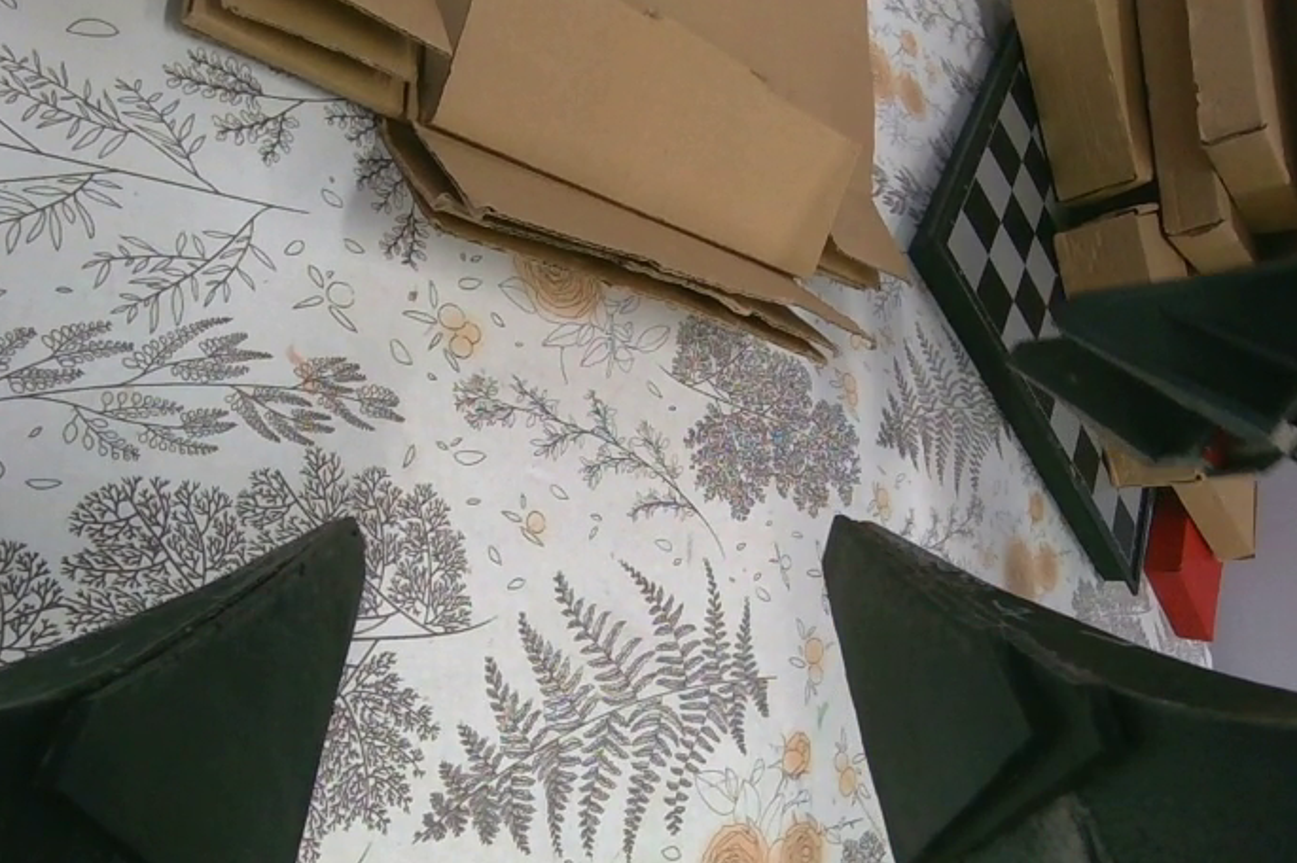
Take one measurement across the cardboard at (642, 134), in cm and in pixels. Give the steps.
Physical span ≈ 6.1 cm
Endpoints: (615, 201), (686, 30)
Span in the image = √((686 - 615)² + (201 - 30)²) = 185 px
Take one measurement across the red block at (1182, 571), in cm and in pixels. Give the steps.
Physical span ≈ 9.2 cm
Endpoints: (1174, 631), (1190, 518)
Span in the image = √((1190 - 1174)² + (631 - 518)²) = 114 px
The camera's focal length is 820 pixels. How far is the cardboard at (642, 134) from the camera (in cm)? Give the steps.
Depth = focal length × physical span / span in the image = 820 × 6.1 / 185 = 27.0 cm
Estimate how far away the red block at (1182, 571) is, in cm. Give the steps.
Depth = focal length × physical span / span in the image = 820 × 9.2 / 114 = 66.2 cm
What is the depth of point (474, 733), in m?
0.245
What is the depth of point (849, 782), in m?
0.358
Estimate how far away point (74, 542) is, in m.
0.187
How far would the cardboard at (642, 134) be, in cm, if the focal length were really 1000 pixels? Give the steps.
Depth = focal length × physical span / span in the image = 1000 × 6.1 / 185 = 33.0 cm
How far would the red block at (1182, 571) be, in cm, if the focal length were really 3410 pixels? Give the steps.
Depth = focal length × physical span / span in the image = 3410 × 9.2 / 114 = 275.2 cm
